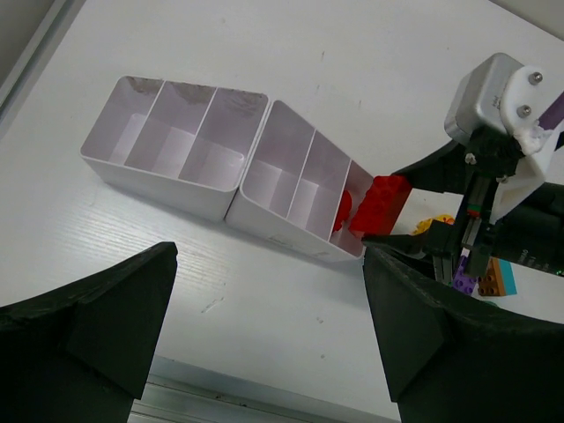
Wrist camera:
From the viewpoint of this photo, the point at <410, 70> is 20.6 inches away.
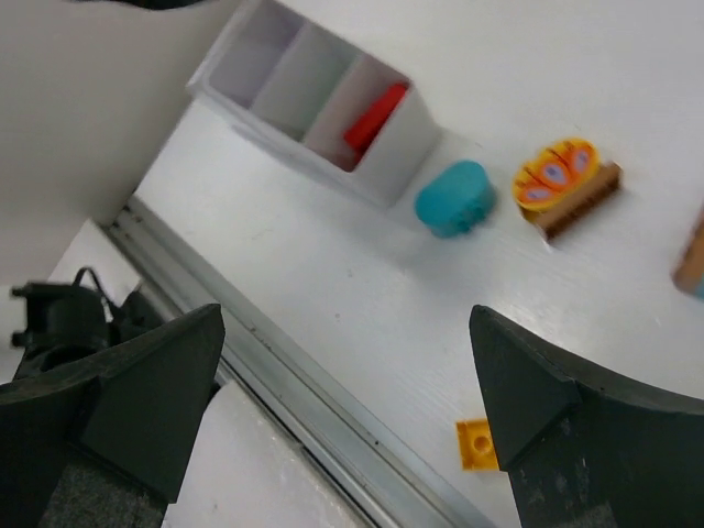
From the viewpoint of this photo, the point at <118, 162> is 25.0 inches away.
